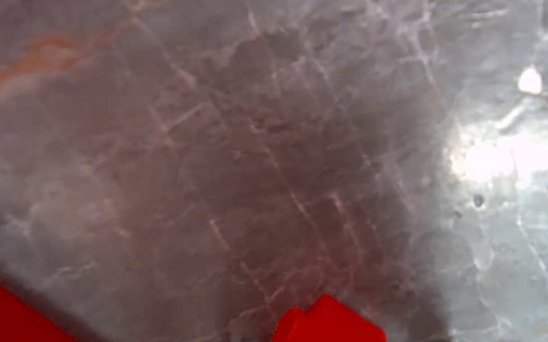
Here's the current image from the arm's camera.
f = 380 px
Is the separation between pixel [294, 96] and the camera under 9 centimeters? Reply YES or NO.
YES
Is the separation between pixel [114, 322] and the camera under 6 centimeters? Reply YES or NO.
NO
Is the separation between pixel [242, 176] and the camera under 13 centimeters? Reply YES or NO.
YES
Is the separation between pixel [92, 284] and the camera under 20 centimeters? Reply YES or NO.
YES
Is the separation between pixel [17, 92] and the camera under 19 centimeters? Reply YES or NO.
YES
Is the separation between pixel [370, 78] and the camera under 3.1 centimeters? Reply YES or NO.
NO
